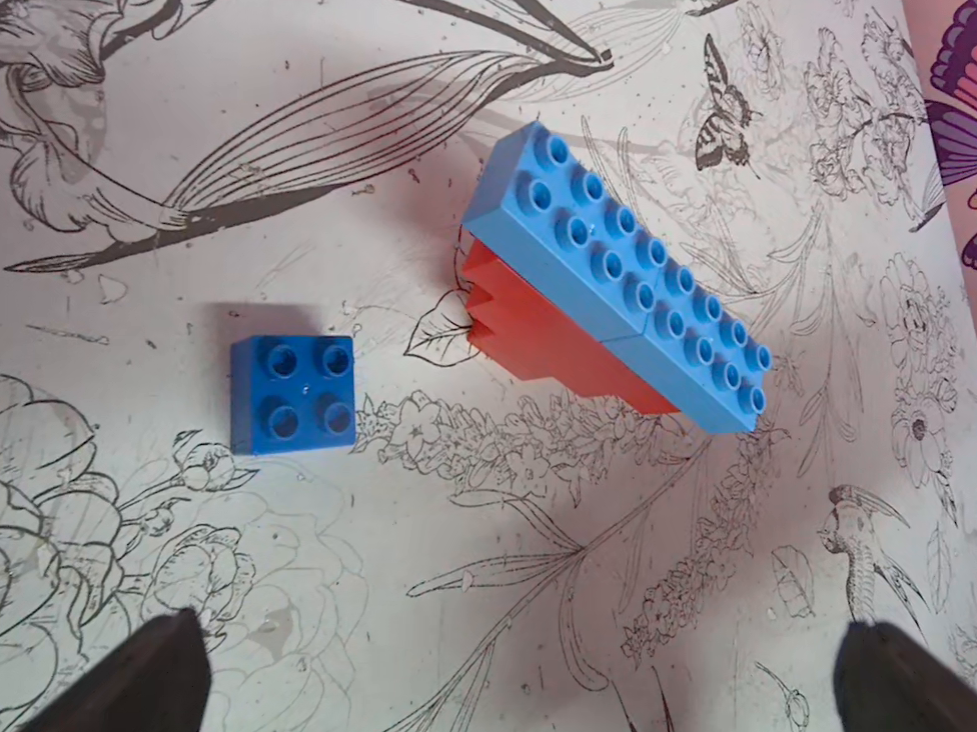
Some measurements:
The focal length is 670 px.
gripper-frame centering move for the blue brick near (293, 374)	66 millimetres left, 22 millimetres down.
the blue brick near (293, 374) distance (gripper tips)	121 millimetres.
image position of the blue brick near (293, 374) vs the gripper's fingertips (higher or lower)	Higher.
